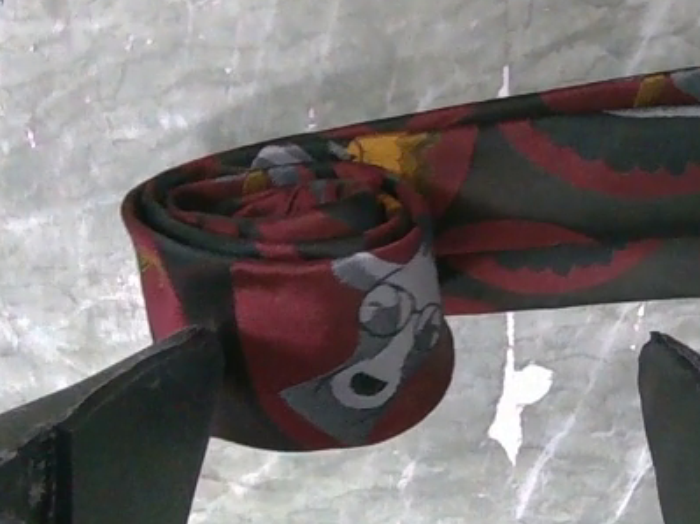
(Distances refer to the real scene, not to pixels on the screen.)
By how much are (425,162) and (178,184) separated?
5.9 cm

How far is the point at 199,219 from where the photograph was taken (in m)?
0.162

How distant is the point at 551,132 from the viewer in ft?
0.567

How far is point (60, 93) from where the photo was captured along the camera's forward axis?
206mm

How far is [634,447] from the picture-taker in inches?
8.38

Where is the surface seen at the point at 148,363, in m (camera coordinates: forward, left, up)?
(0.124, 0.031, -0.016)

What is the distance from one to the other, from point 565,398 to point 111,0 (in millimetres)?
159

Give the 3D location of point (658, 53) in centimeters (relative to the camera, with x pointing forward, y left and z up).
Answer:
(17.2, -7.4, 5.0)

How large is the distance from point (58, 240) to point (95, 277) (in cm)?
1.4

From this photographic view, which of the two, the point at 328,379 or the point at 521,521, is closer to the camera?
the point at 328,379

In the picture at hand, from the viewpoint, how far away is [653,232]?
0.178 metres

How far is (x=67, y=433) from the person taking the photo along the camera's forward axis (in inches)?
3.83

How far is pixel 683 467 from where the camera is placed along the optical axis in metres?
0.112

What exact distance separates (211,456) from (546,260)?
0.401 feet

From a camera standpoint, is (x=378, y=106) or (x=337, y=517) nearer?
(x=378, y=106)

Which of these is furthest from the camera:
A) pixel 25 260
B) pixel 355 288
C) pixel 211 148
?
pixel 25 260

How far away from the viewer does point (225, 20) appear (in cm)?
19.0

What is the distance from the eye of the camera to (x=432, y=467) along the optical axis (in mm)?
228

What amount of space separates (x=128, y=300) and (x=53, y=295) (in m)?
0.022

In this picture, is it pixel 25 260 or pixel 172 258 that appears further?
pixel 25 260

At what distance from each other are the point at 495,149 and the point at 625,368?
0.076 m

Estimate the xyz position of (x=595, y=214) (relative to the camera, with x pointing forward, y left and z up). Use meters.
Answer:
(0.176, -0.059, 0.011)

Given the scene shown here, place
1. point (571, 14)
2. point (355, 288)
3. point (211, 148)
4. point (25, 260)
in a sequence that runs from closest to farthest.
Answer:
point (355, 288) → point (571, 14) → point (211, 148) → point (25, 260)
